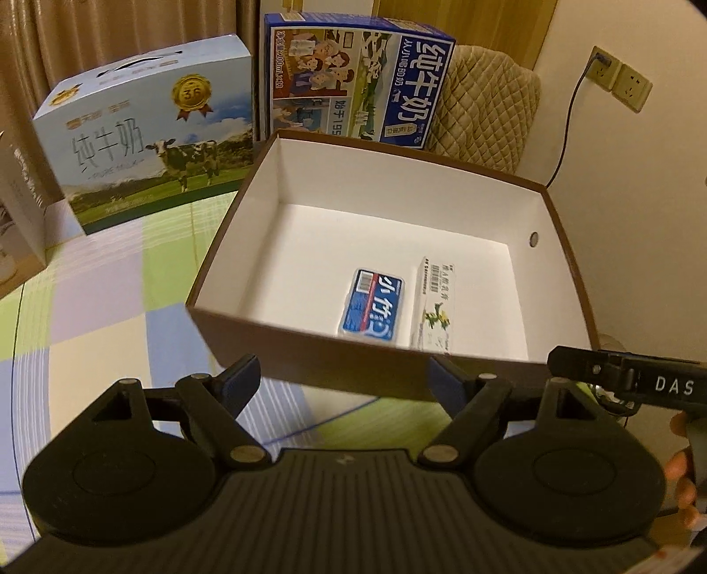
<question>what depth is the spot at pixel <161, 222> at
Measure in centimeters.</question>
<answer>39.8 cm</answer>
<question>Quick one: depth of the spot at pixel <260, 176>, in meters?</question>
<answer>0.327 m</answer>
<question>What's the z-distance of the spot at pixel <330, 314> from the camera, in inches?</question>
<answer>13.8 in</answer>
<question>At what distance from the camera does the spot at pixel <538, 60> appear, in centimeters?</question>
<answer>60.8 cm</answer>
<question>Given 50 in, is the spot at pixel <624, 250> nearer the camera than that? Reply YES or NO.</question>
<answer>YES</answer>
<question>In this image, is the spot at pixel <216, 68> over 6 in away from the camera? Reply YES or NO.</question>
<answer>YES</answer>
